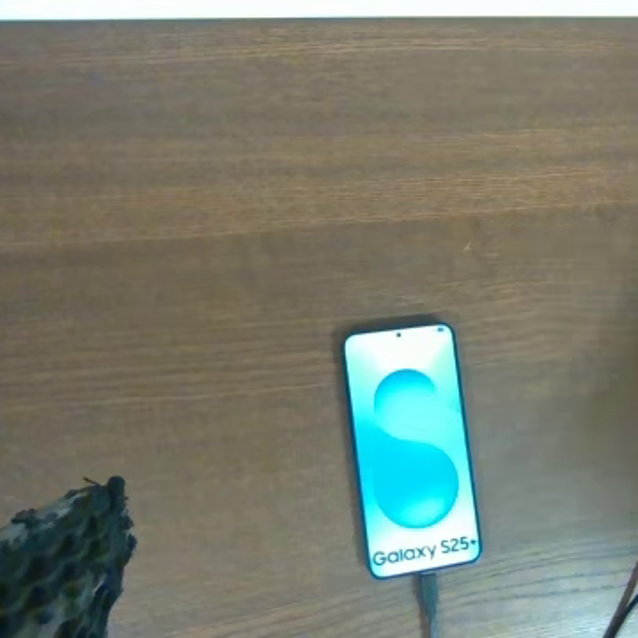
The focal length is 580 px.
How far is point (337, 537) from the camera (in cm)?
37.0
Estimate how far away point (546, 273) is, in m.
0.414
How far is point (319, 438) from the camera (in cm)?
37.4
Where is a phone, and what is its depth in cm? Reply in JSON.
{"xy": [399, 360], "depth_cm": 37.8}
